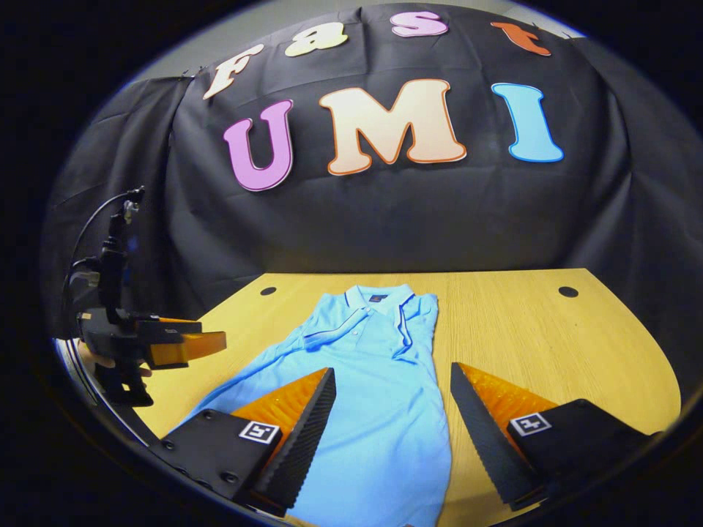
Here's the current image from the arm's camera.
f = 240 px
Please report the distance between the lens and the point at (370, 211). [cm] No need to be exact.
63 cm
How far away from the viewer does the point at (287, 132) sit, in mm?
554 mm
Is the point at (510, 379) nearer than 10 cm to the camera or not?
No
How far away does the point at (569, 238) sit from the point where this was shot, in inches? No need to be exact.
18 in
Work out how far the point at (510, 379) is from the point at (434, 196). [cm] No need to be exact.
50 cm
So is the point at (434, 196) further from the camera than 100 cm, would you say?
No
